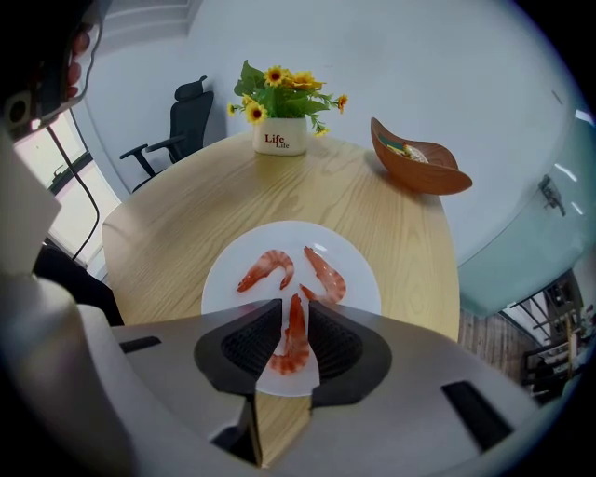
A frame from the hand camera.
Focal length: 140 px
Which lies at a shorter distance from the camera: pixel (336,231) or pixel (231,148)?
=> pixel (336,231)
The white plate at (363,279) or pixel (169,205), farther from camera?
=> pixel (169,205)
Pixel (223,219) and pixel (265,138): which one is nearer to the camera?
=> pixel (223,219)
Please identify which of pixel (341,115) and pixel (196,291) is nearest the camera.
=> pixel (196,291)
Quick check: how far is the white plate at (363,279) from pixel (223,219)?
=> roughly 176 millimeters
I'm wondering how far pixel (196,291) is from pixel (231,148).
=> roughly 346 millimeters
